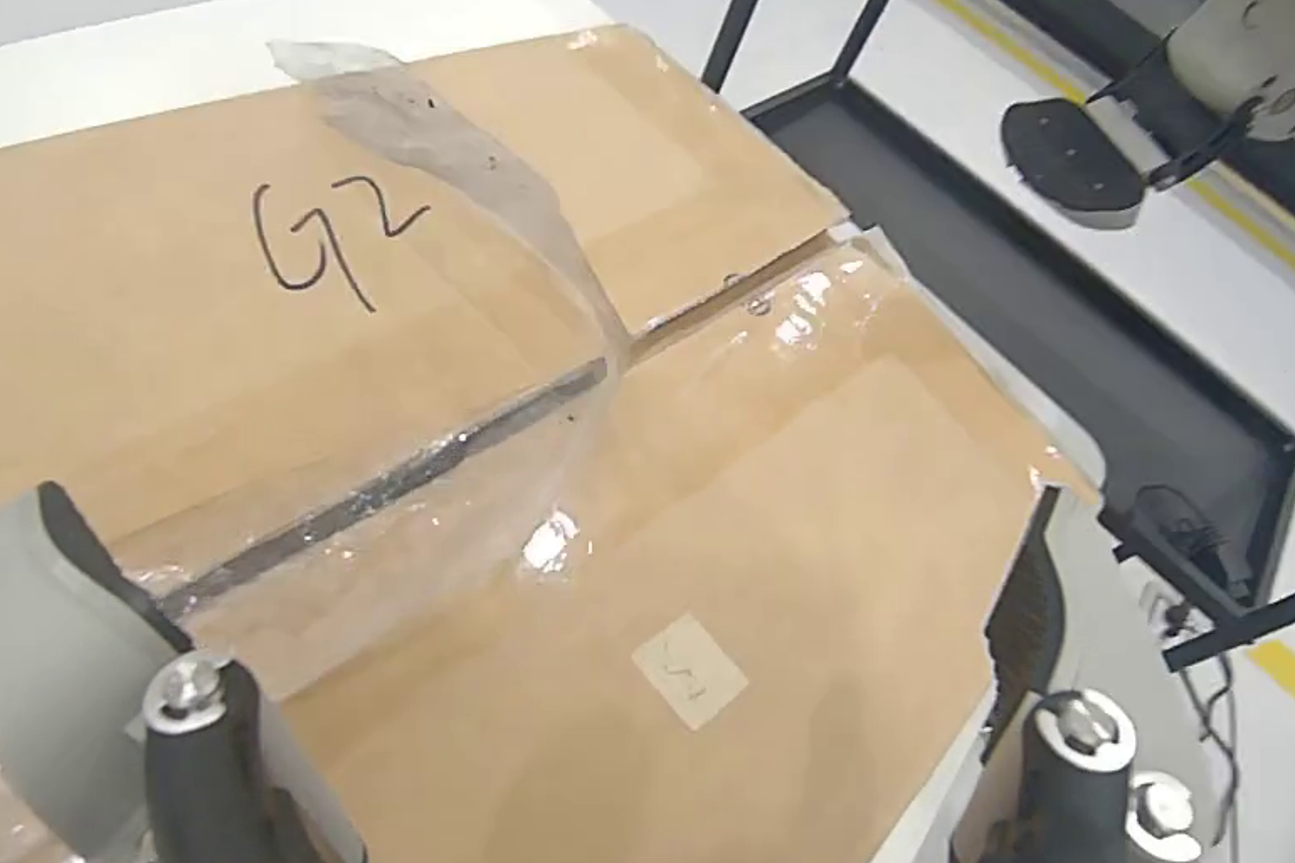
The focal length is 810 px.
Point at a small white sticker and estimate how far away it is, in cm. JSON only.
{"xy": [688, 675], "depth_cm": 16.8}
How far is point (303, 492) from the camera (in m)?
0.158
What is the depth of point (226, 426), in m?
0.159
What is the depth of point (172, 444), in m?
0.153
